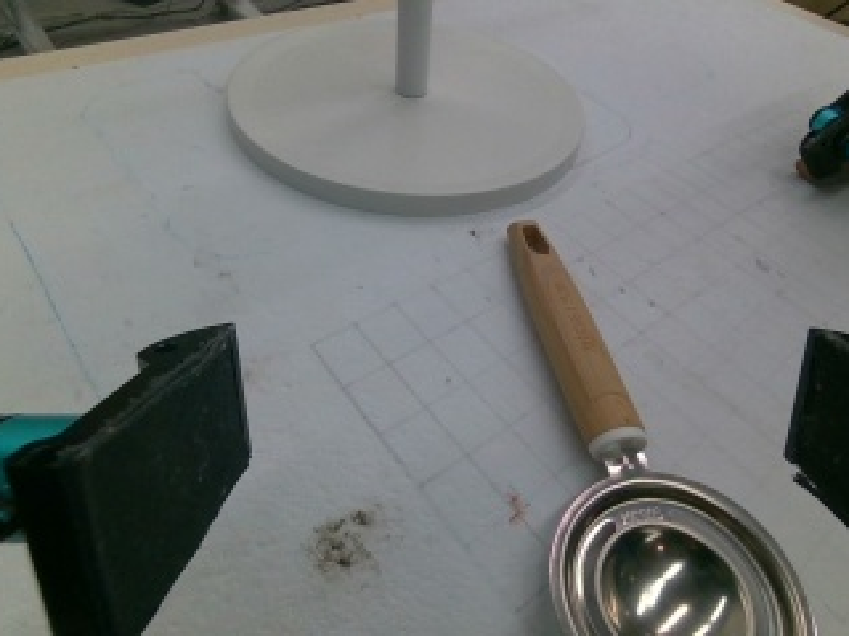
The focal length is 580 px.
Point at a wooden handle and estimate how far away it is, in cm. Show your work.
Pixel: (585, 372)
Edge pixels: (544, 348), (594, 324)
Apparent size = √((594 − 544)² + (348 − 324)²) = 55 px
Real size ≈ 2.1 cm
Depth = focal length × real size / apparent size = 580 × 2.1 / 55 = 22.1 cm
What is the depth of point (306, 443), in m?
0.20
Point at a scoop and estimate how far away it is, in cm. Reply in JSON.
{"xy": [667, 563], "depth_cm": 17.2}
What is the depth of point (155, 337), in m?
0.22
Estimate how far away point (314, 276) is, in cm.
24.8
